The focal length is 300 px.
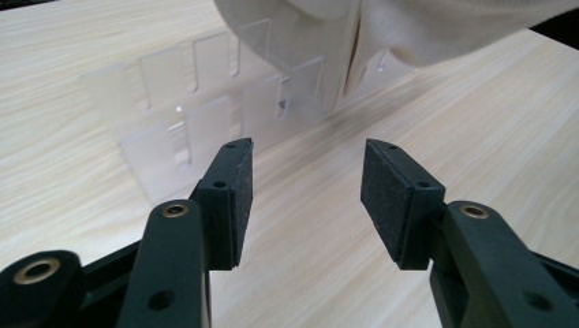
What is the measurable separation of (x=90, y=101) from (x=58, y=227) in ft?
0.403

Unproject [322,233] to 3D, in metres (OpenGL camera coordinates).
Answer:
(0.022, -0.046, -0.199)

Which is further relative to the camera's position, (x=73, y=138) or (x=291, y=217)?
(x=73, y=138)

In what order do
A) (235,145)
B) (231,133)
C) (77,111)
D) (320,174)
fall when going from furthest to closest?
(77,111), (320,174), (231,133), (235,145)

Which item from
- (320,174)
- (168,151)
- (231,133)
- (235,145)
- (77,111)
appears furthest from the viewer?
(77,111)

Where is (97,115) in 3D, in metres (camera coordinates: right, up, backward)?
(-0.164, 0.042, -0.251)

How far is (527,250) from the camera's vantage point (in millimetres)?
59

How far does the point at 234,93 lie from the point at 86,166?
12.8 centimetres

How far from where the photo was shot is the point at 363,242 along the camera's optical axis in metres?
0.197

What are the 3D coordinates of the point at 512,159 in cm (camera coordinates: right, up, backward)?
(19.3, 0.4, -25.4)

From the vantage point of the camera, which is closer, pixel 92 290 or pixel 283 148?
pixel 92 290

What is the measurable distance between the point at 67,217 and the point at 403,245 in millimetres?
208

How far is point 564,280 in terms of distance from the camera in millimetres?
62

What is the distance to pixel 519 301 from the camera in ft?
0.159

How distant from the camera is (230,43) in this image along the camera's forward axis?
229 mm

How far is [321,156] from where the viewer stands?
241 mm

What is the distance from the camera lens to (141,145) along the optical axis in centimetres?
15.7

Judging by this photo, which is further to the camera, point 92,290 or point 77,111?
point 77,111

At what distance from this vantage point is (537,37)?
15.67 inches

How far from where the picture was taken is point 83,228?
189 mm

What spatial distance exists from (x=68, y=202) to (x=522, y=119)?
1.293 feet

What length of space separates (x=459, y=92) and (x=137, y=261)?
33.9 cm

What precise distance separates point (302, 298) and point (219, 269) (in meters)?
0.104
